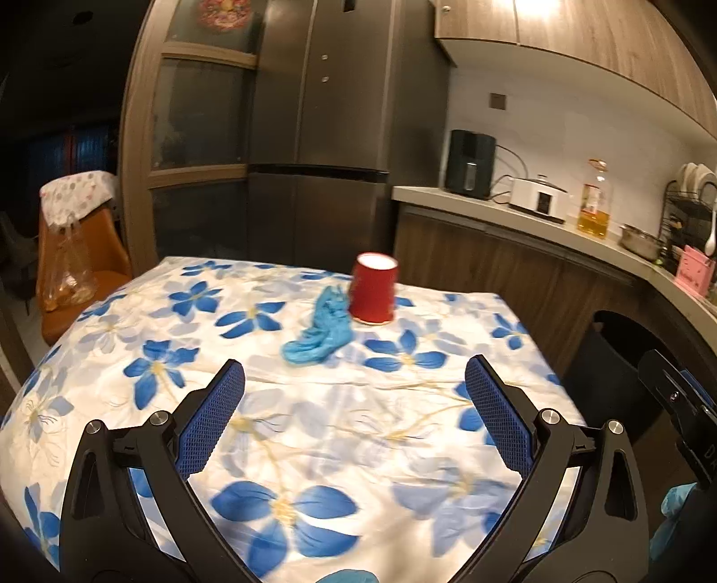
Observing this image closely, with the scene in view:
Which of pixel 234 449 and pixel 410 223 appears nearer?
pixel 234 449

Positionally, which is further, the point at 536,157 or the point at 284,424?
the point at 536,157

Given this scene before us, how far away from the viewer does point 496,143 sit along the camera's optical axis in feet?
3.295

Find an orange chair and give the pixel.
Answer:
(102, 242)

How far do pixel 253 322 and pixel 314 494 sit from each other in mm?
241

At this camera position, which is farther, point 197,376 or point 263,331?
point 263,331

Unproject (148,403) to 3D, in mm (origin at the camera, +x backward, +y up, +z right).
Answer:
(-183, -111, -194)

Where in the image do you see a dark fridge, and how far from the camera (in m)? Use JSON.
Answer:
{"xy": [313, 125], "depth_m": 0.880}

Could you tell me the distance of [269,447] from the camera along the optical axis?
7.37 inches

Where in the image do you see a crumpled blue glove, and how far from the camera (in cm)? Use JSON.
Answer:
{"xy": [321, 332], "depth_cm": 30.6}

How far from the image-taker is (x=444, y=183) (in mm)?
1155

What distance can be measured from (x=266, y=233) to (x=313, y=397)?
1.073 meters

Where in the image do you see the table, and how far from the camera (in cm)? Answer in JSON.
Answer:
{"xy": [134, 323], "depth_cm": 28.2}

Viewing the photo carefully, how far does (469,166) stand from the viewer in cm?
99.8

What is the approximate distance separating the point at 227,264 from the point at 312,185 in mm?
567

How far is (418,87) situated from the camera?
2.791ft

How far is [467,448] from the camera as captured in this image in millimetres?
199

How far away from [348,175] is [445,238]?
1.298 ft

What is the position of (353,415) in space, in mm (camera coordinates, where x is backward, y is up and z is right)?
(-230, -119, -2)

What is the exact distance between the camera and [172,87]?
2.343ft

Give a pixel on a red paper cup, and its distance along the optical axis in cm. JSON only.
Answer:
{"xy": [373, 287], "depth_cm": 35.6}

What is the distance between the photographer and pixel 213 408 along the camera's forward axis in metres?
0.077
